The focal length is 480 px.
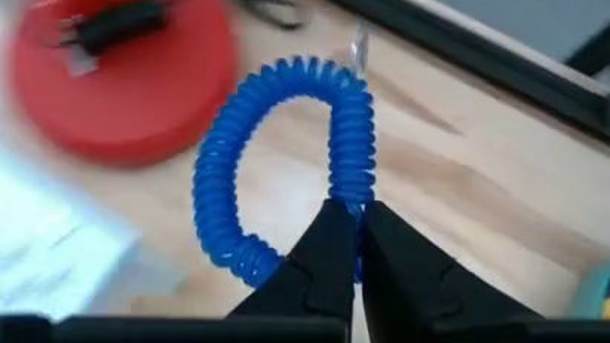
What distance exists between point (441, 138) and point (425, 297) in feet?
0.91

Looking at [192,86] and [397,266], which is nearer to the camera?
[397,266]

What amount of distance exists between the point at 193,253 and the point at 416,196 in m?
0.14

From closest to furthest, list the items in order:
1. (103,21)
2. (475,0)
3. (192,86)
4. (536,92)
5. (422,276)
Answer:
(422,276) < (103,21) < (192,86) < (536,92) < (475,0)

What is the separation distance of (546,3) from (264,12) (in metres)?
1.34

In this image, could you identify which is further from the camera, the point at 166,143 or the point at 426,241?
the point at 166,143

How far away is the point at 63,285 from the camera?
156 mm

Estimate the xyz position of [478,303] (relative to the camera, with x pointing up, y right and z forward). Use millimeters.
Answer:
(-17, 22, 63)

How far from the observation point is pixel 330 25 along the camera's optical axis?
0.35 m

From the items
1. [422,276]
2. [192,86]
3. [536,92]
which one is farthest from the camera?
[536,92]

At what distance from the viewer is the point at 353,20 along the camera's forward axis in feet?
1.14

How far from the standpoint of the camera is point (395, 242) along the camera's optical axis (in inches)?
3.24

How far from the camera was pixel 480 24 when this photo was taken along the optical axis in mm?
345

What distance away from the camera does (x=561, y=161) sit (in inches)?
12.96

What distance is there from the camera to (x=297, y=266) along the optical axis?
0.244ft

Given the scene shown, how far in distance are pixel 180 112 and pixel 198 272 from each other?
97 millimetres

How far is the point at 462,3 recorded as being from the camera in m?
1.37

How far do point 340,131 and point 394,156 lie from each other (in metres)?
0.22

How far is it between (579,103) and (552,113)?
0.02 metres

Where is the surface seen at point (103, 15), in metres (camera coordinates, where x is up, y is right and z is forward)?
(0.091, -0.117, 0.275)

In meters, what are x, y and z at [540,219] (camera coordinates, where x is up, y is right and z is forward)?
(-0.031, 0.155, 0.317)

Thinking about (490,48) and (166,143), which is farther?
(490,48)

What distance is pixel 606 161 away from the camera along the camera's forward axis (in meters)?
0.33
